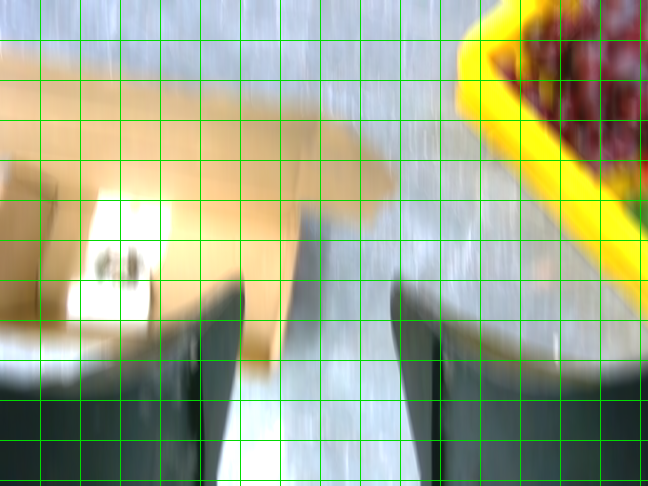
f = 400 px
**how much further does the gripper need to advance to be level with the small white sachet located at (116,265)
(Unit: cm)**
8.7 cm.

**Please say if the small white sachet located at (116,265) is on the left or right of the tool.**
Left.

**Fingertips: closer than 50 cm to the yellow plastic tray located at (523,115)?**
Yes.

